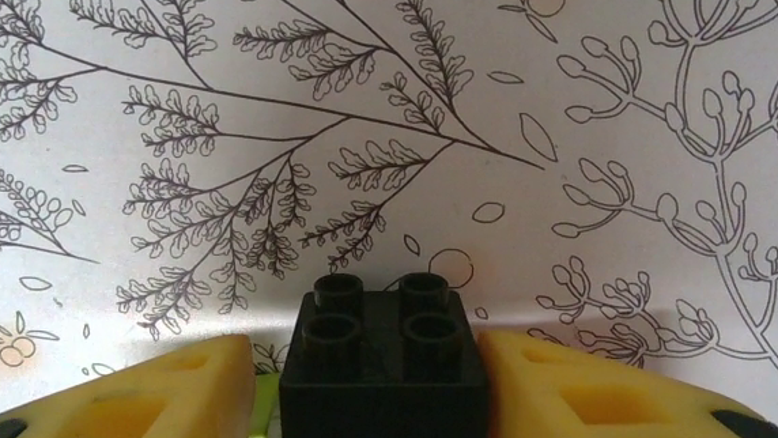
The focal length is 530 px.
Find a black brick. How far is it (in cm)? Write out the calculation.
Location: (384, 374)
Endpoints: (280, 378), (487, 378)
Size in pixels = 487 − 280 = 207 px
Physical size ≈ 3.1 cm
Depth = focal length × physical size ÷ size in pixels = 530 × 3.1 ÷ 207 = 7.9 cm
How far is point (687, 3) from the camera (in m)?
0.095
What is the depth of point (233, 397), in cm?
7.9
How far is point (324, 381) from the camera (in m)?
0.078
